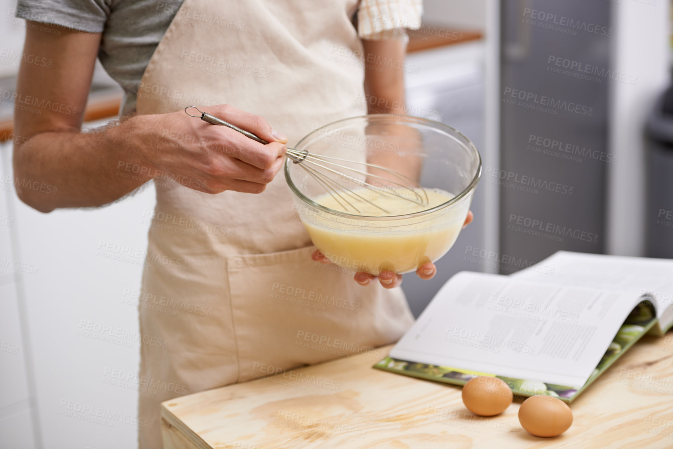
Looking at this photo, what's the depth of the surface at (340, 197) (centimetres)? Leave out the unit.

103

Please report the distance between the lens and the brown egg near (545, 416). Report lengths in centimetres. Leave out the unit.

87

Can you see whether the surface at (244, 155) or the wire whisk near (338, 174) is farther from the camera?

wire whisk near (338, 174)

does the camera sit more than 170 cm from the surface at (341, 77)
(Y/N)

N

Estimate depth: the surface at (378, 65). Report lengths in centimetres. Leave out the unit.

116

